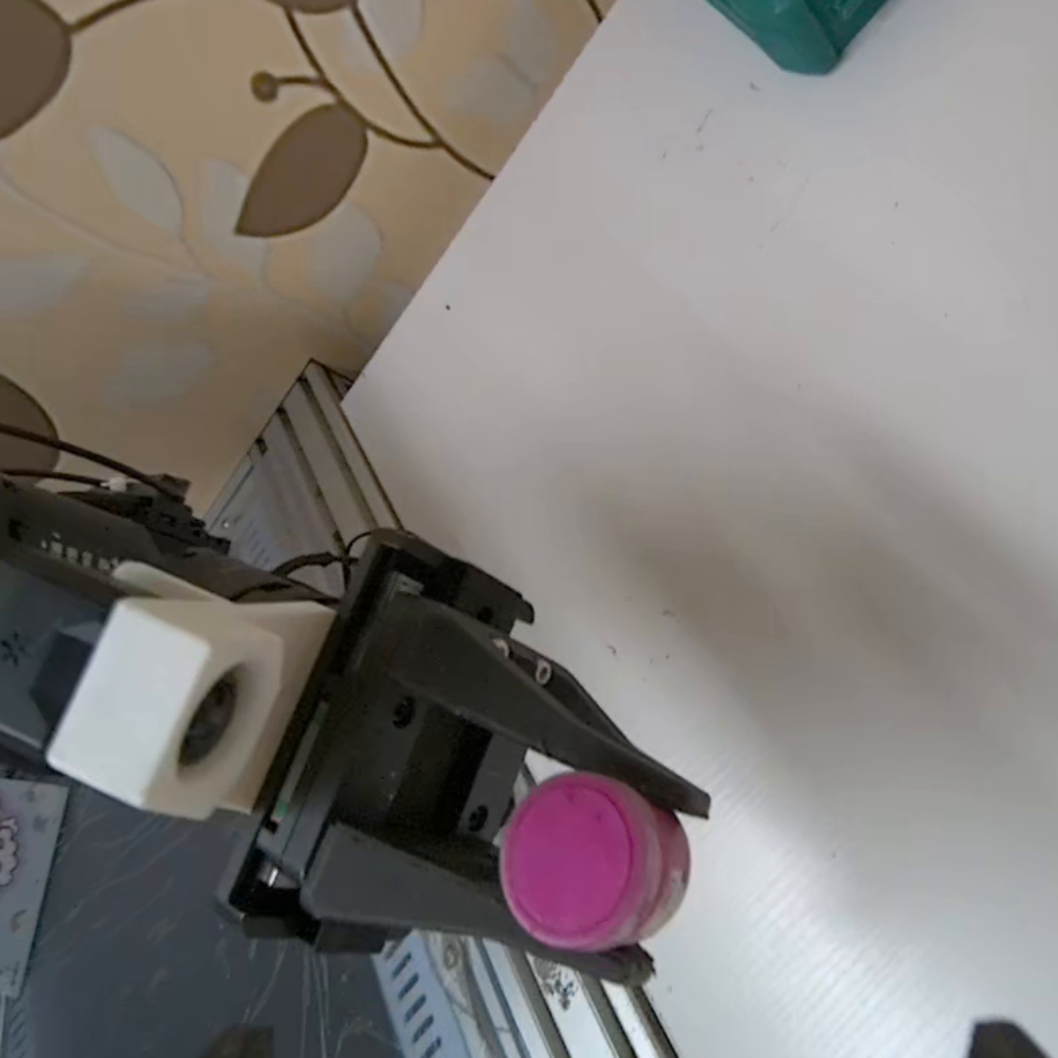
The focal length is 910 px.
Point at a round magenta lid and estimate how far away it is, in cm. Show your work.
Pixel: (571, 858)
Endpoints: (506, 842), (652, 879)
Size in pixels = √((652 − 506)² + (879 − 842)²) = 151 px
Physical size ≈ 3.2 cm
Depth = focal length × physical size ÷ size in pixels = 910 × 3.2 ÷ 151 = 19.3 cm
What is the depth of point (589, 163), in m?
0.541
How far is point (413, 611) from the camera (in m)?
0.229
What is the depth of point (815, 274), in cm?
41.7
